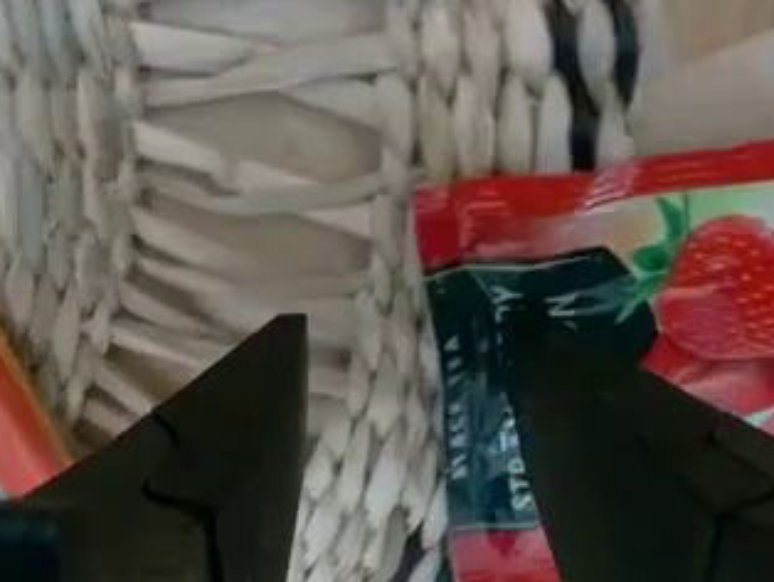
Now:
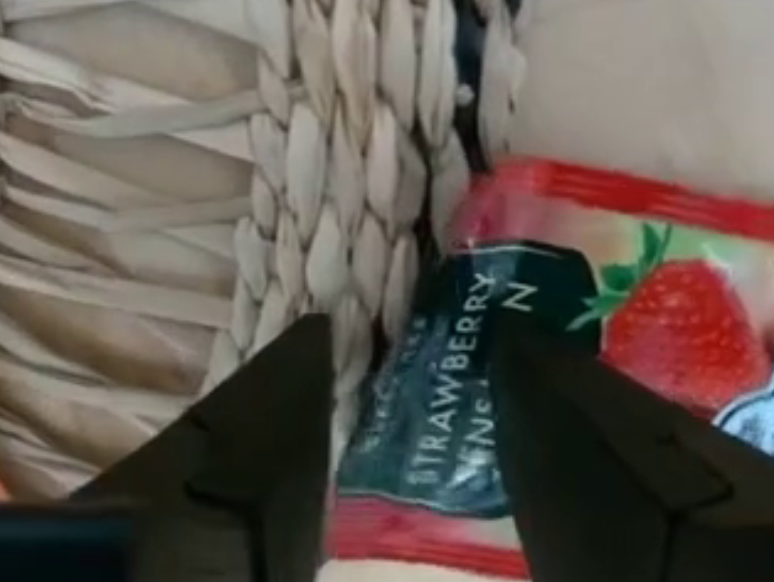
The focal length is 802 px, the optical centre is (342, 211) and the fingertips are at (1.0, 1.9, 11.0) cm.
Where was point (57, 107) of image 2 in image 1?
[191, 186]
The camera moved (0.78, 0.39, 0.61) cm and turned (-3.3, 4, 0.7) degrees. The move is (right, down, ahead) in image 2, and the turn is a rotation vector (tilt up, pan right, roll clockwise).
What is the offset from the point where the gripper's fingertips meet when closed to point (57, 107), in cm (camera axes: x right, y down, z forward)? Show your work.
In image 1: (191, 186)
Lens distortion: small
Corrected for the turn = (191, 186) rotated by (3.3, -4, -0.7) degrees = (131, 141)
Disparity in x = 131 - 57 = 74 px
Pixels from centre = 131 - 342 = -211 px
Depth = (focal length * move right - pixels from centre * move ahead) / disparity = (802 * 0.78 - (-211) * 0.61) / 74 = (625.56 - (-128.71)) / 74 = 754.27 / 74 = 10.2 cm
Right of the camera = (x - centre x) * depth / focal length = (57 - 342) * 10.2 / 802 = -3.6 cm
Down from the camera = (y - centre y) * depth / focal length = (107 - 211) * 10.2 / 802 = -1.3 cm
Offset = (right, down, depth) - fingertips = (-3.6, -1.3, 10.2) - (1.0, 1.9, 11.0) = (-4.6, -3.2, -0.8) cm
Between the fingers? no
